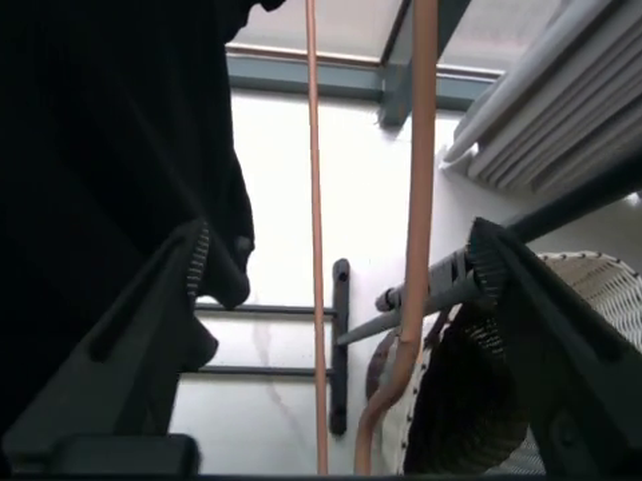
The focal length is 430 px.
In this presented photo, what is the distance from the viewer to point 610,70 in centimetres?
80.2

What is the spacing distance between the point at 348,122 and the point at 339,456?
0.86m

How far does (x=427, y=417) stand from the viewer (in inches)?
39.81

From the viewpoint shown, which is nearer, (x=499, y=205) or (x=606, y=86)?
(x=606, y=86)

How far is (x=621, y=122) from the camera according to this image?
0.93 meters

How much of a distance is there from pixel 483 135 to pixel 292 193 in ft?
1.66

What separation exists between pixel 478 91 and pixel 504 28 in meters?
0.19

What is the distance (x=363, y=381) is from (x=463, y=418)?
0.24m

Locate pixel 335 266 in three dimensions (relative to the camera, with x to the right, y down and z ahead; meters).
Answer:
(0.034, 0.065, 1.076)

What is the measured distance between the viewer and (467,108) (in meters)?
1.26

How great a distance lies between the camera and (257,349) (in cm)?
103.6

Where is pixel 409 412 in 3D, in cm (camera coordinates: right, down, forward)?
(12.0, 23.2, 58.7)

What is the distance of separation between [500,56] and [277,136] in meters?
0.65

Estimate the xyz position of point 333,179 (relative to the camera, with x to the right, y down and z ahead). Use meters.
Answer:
(0.034, -0.162, 1.164)

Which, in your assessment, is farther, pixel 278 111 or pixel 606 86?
pixel 278 111

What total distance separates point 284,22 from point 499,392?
1.05 meters

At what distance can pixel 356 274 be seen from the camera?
109.5 centimetres

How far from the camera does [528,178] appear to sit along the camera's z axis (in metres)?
1.16

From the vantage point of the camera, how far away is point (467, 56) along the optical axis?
3.919ft

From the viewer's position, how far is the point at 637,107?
0.89 metres
